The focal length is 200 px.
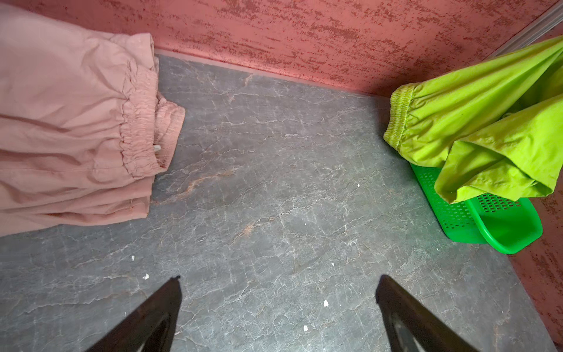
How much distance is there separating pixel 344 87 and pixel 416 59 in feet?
0.681

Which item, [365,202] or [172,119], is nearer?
[172,119]

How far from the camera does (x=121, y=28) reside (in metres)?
0.390

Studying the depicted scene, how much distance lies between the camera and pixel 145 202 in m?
0.277

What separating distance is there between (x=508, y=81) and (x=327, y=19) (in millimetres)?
363

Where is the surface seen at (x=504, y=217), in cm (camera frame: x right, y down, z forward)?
(57.0, 10.0, 49.9)

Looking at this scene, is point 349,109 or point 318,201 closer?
point 318,201

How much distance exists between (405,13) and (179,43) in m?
0.513

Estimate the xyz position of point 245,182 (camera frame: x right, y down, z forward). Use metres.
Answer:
(-0.061, 0.012, 0.359)

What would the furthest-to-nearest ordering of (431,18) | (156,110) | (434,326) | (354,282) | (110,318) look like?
(431,18) → (354,282) → (156,110) → (110,318) → (434,326)

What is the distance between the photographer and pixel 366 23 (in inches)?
17.93

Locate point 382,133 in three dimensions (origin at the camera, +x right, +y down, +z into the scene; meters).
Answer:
(0.296, -0.110, 0.569)

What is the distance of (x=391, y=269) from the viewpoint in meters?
0.395

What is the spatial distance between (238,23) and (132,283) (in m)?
0.465

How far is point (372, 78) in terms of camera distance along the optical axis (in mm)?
609

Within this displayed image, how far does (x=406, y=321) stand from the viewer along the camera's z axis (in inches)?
2.92

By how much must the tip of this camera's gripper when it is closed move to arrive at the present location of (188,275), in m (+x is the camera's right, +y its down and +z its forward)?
(-0.124, 0.078, 0.179)

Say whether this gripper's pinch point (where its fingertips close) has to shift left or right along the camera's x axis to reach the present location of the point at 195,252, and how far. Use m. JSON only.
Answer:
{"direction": "left", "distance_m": 0.120}

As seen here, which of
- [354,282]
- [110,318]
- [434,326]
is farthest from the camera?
[354,282]

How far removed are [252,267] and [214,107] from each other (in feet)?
0.958

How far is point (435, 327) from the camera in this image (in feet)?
0.209

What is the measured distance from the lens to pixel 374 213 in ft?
1.433

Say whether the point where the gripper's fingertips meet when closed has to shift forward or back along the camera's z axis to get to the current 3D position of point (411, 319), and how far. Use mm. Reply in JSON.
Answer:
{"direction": "back", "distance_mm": 23}

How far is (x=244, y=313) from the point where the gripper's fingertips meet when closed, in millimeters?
231

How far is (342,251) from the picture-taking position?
37.2 cm

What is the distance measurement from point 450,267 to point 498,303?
0.145 metres

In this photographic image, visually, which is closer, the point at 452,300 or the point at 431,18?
the point at 452,300
